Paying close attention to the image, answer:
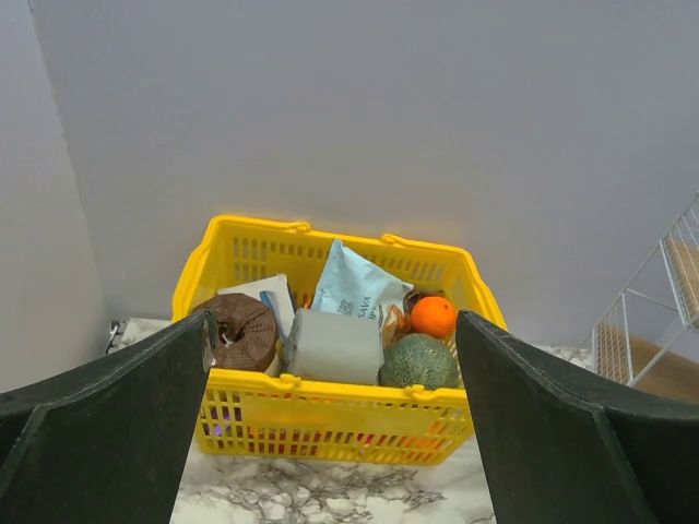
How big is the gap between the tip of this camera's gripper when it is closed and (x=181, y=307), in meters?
0.44

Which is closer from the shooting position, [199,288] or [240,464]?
[199,288]

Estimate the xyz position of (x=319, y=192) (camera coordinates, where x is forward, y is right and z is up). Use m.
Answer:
(0.692, -0.053, 0.120)

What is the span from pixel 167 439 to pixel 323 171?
59.1 cm

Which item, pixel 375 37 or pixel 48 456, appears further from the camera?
pixel 375 37

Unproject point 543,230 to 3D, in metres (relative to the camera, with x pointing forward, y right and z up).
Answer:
(0.772, 0.346, 0.066)

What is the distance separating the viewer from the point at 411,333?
2.265 feet

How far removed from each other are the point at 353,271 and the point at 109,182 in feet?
1.30

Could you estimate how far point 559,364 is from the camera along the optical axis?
9.5 cm

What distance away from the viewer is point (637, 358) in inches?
24.07

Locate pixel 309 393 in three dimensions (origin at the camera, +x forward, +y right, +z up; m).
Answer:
(0.489, -0.049, -0.145)

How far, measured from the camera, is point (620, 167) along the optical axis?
0.70 m

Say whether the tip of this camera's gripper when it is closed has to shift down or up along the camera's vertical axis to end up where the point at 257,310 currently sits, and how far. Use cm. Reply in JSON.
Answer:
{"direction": "down", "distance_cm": 3.8}

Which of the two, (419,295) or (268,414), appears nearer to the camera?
(268,414)

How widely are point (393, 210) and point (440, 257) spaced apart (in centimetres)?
12.2

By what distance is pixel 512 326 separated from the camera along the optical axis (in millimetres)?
933

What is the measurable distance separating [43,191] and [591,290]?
0.96 meters

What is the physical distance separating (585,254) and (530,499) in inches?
33.03

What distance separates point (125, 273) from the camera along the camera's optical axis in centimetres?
76.0

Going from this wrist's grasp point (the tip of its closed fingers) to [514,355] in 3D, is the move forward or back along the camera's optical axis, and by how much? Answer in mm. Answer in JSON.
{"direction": "back", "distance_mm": 50}

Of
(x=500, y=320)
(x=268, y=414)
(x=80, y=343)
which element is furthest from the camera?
(x=80, y=343)

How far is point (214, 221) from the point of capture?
2.247 feet

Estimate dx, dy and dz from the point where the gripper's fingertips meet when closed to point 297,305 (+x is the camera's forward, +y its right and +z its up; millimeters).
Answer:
(658, -97, -53)

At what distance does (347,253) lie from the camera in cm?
66.8

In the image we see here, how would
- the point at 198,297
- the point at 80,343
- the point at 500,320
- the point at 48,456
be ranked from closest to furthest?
the point at 48,456 → the point at 198,297 → the point at 500,320 → the point at 80,343

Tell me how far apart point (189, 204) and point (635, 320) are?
960 millimetres

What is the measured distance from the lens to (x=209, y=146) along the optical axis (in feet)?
2.06
